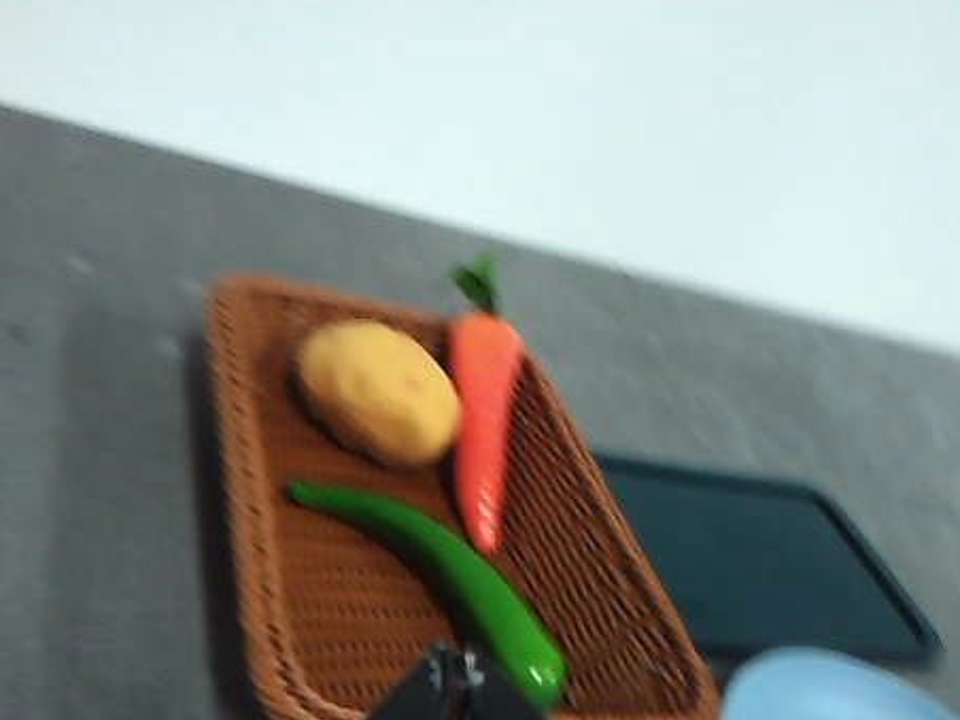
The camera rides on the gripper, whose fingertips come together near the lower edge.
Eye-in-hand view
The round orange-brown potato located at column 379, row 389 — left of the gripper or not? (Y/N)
Y
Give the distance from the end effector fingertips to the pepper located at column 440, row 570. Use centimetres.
roughly 30.6 cm
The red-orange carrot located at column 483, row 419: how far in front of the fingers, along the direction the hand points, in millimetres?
roughly 373 mm
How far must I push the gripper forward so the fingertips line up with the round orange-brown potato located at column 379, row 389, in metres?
roughly 0.348 m
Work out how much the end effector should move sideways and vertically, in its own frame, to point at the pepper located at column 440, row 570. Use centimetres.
left: 0.8 cm, then down: 11.5 cm
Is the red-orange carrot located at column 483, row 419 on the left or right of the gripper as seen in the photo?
right
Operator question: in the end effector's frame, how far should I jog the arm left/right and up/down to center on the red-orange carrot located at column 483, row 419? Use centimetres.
right: 1.3 cm, then down: 7.2 cm
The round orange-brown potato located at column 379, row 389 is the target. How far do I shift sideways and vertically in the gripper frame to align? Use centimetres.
left: 3.8 cm, then down: 5.0 cm
